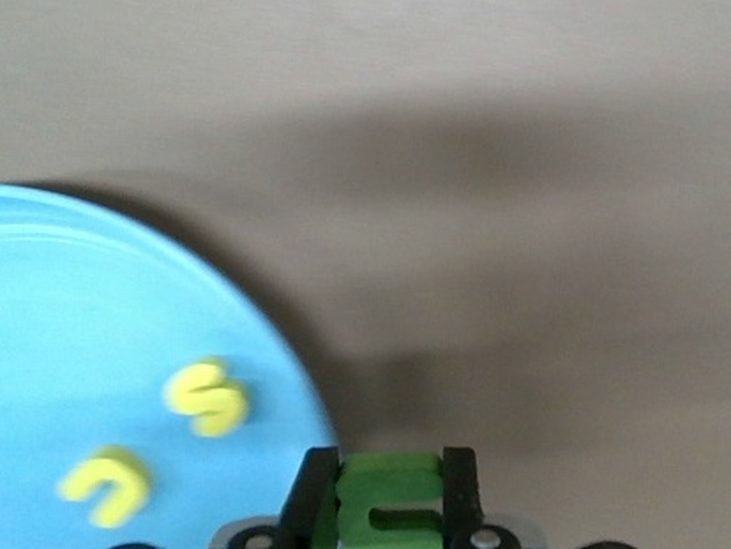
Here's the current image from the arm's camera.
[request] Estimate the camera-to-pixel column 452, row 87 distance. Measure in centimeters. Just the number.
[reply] 19.6
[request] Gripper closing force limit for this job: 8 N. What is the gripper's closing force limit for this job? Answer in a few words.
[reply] 8 N
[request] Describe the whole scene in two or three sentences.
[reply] A round blue plate sits at the left on a plain greyish-beige surface, with two small yellow pieces on it. At the bottom, black gripper fingers hold a green piece. Soft shadows fall across the surface.
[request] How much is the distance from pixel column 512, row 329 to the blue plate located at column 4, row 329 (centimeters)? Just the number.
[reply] 16.3
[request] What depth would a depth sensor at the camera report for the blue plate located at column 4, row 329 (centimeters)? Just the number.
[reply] 23.1
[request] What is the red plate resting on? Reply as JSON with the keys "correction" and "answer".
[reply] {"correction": "The plate is blue, not red.", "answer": "a plain greyish-beige surface"}
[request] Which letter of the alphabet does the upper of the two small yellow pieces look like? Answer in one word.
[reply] S
